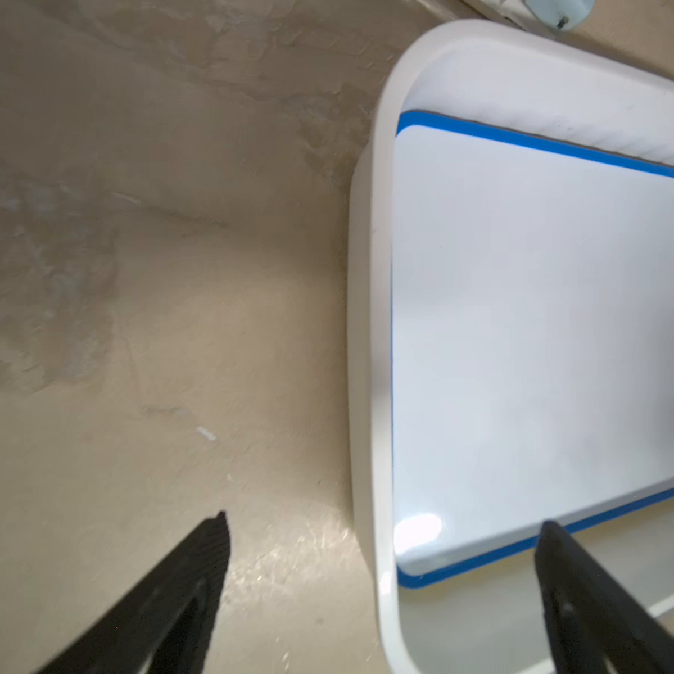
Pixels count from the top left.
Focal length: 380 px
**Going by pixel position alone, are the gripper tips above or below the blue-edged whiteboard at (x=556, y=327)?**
below

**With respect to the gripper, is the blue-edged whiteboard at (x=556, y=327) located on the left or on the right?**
right

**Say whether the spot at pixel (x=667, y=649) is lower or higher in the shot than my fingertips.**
lower

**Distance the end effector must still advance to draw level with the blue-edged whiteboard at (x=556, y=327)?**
about 13.9 cm

